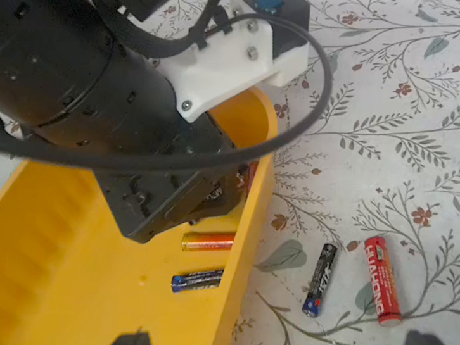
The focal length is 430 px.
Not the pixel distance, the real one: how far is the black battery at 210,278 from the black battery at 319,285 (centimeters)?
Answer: 6.9 centimetres
